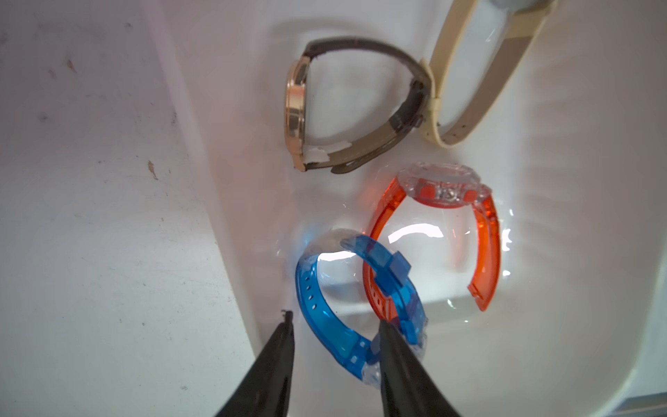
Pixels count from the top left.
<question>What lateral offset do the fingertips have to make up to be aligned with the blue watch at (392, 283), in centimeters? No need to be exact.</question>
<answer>Roughly 3 centimeters to the right.</answer>
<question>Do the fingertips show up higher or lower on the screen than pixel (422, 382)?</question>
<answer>In the picture, the fingertips appear higher than pixel (422, 382).</answer>
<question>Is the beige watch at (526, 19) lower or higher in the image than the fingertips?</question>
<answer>In the image, the beige watch at (526, 19) appears higher than the fingertips.</answer>
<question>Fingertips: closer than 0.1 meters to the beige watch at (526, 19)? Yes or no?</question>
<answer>no</answer>
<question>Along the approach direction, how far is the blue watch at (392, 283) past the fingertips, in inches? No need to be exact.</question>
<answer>Approximately 1 inch.</answer>
